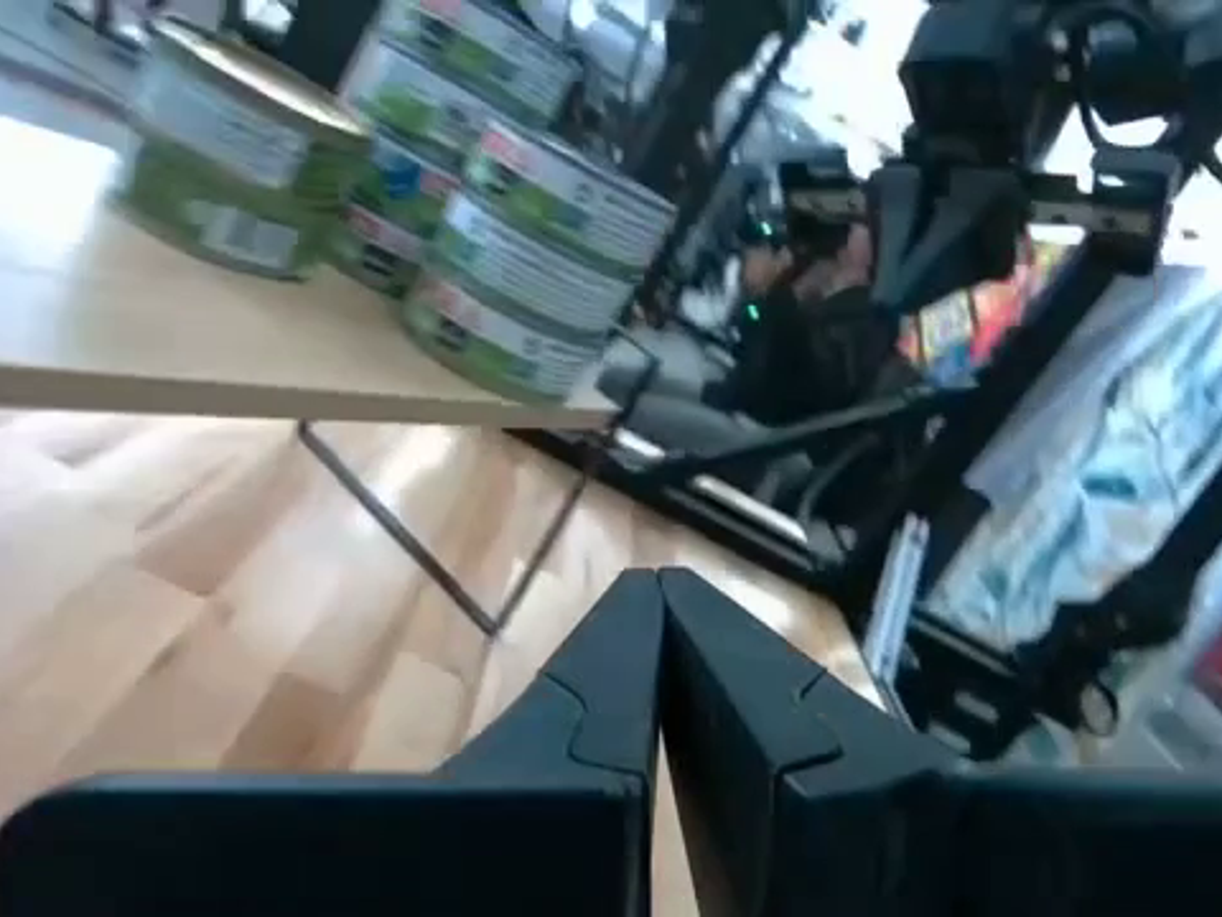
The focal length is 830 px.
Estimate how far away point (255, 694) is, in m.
0.34
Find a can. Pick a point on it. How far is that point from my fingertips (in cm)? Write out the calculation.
Where the fingertips would meet: at (665, 610), depth: about 11.0 cm
Can: at (574, 205), depth: about 30.6 cm
Forward = object depth - fingertip depth = 30.6 - 11.0 = 19.6 cm
Right of the fingertips: about -1.5 cm
Down from the fingertips: about -11.6 cm
Straight-line distance = sqrt(forward^2 + right^2 + down^2) = sqrt(19.6^2 + (-1.5)^2 + (-11.6)^2) = 22.8 cm
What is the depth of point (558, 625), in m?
0.50
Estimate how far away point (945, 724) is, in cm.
81.2
